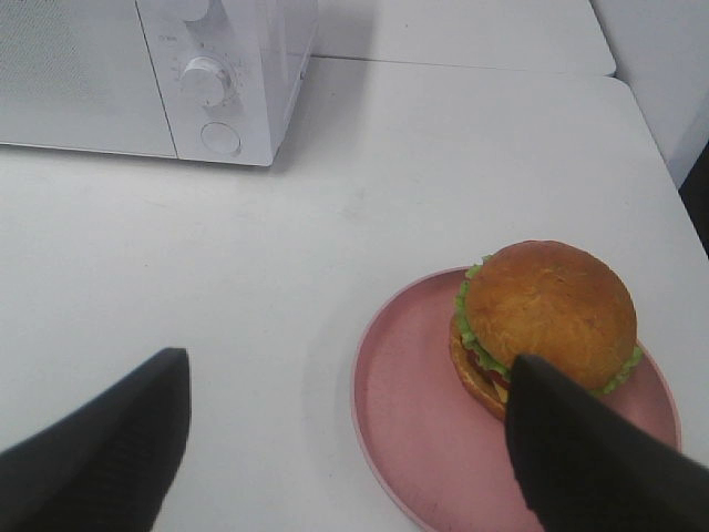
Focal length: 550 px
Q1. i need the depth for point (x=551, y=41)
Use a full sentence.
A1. From where the picture was taken, point (x=551, y=41) is about 0.738 meters away.

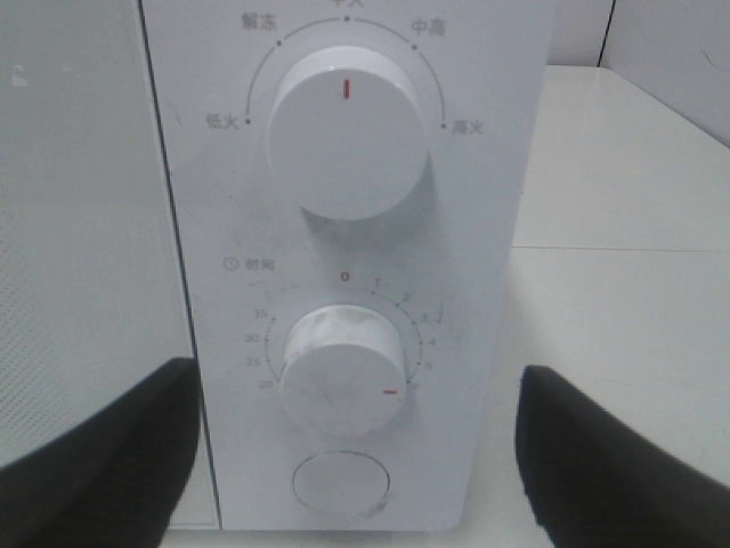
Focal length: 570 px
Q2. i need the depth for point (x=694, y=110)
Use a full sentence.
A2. From where the picture was taken, point (x=694, y=110) is about 0.724 meters away.

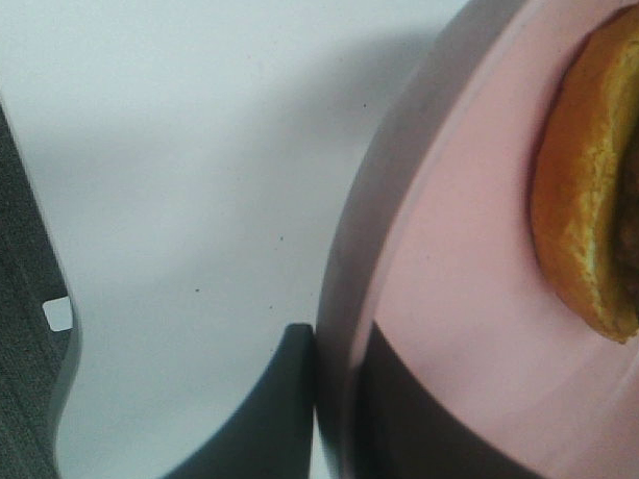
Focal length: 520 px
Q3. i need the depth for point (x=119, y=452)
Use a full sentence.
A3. From where the picture was taken, point (x=119, y=452) is about 0.220 meters away.

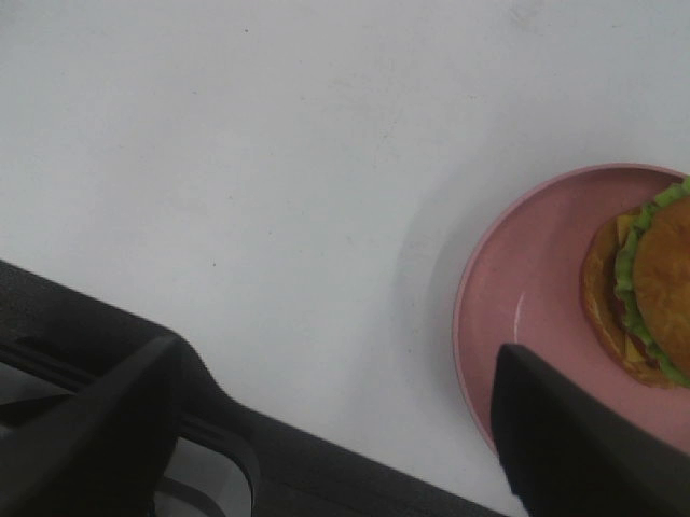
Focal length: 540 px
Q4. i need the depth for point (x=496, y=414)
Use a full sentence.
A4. From where the picture was taken, point (x=496, y=414) is about 0.123 meters away.

